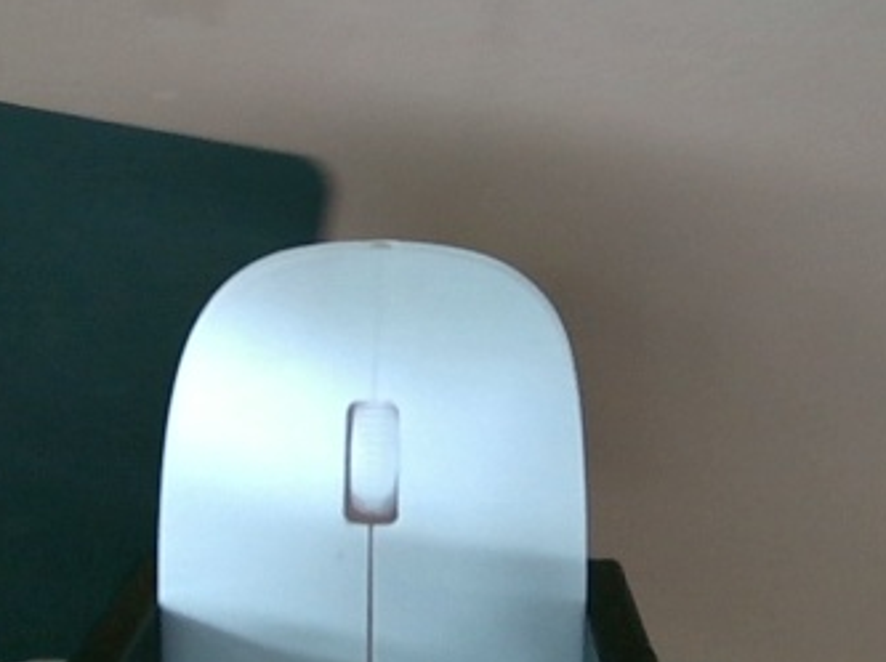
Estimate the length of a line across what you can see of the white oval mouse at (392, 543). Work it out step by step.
Physical size ≈ 5.8 cm
Endpoints: (160, 543), (584, 543)
Apparent size = 584 - 160 = 424 px
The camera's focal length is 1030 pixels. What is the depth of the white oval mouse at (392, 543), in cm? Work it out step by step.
Depth = focal length * physical size / apparent size = 1030 * 5.8 / 424 = 14.1 cm
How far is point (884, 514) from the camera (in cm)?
33.4
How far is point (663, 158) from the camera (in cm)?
31.8
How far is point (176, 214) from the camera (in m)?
0.329
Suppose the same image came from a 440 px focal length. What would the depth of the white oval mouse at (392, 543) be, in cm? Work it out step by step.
Depth = focal length * physical size / apparent size = 440 * 5.8 / 424 = 6.0 cm
